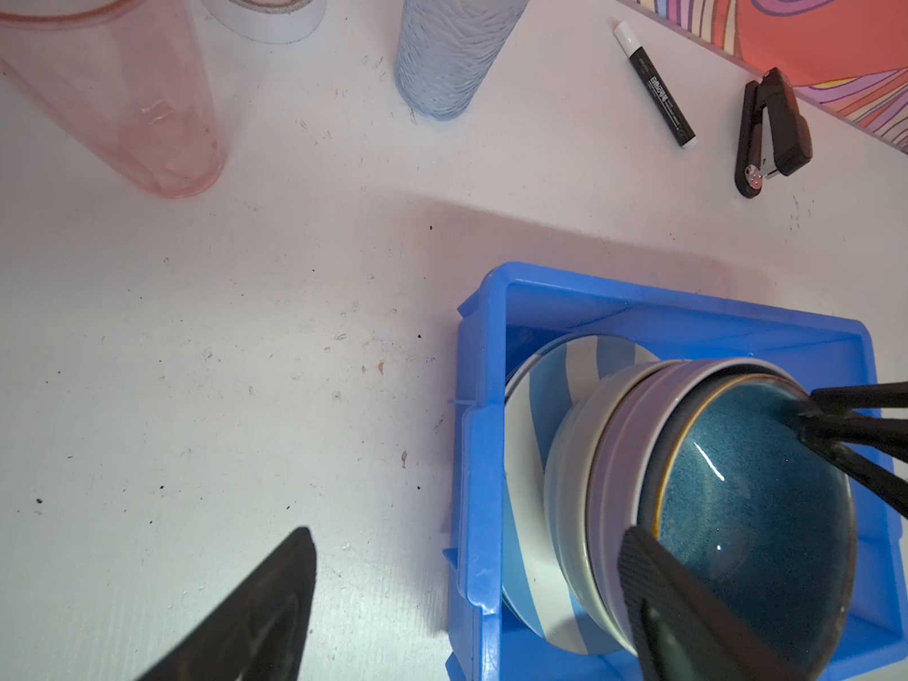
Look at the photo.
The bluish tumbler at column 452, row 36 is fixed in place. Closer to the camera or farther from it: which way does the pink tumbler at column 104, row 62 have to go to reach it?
farther
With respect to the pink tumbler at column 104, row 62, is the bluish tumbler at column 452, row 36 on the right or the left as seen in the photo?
right
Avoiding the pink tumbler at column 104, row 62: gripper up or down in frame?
down
